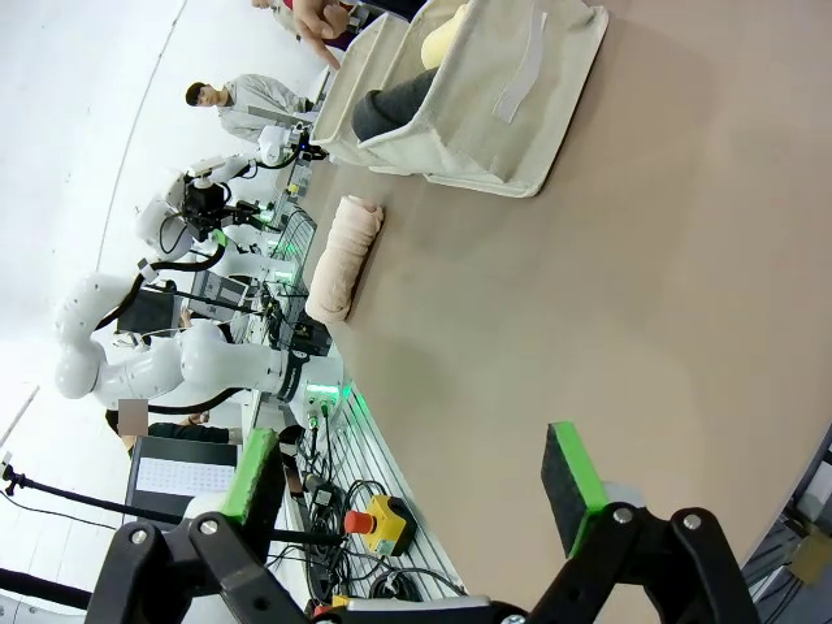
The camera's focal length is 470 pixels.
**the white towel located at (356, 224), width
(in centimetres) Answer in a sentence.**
The true width of the white towel located at (356, 224) is 6.9 cm.

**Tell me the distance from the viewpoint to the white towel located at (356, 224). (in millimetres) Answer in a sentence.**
In this image, the depth of the white towel located at (356, 224) is roughly 743 mm.

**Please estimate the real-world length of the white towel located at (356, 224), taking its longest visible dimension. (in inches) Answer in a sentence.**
The longest visible dimension of the white towel located at (356, 224) is 8.4 in.

